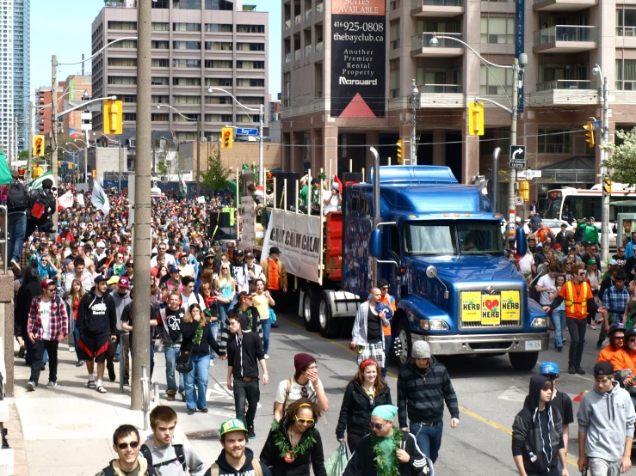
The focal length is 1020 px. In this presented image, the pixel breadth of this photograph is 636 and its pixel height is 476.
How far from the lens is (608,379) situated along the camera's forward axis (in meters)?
9.15

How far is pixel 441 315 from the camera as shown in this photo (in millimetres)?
16453

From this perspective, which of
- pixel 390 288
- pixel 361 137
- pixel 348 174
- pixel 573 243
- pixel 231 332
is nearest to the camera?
pixel 231 332

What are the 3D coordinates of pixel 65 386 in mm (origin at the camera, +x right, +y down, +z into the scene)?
(-3944, 2322, 15922)

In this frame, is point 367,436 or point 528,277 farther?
point 528,277

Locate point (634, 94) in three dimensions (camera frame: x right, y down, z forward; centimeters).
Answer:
(1979, -901, 6359)

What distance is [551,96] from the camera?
213 feet

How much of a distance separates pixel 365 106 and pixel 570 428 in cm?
5937

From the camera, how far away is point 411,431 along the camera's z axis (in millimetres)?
9539

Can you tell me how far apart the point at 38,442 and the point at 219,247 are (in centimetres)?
1961

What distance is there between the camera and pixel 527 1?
6656 cm

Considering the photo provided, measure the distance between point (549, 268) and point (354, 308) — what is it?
441 centimetres

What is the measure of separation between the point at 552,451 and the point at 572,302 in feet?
30.6

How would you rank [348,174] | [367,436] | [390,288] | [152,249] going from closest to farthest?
[367,436] → [390,288] → [348,174] → [152,249]

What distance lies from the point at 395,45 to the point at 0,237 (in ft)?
189

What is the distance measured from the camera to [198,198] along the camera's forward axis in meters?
58.4

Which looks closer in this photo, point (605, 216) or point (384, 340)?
point (384, 340)

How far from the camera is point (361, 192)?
65.7 ft

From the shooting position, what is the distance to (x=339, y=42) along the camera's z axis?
71812 mm

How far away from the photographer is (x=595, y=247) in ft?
86.9

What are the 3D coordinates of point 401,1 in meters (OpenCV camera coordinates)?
(5.70, -16.20, 69.56)

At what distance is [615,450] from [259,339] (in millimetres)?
4967
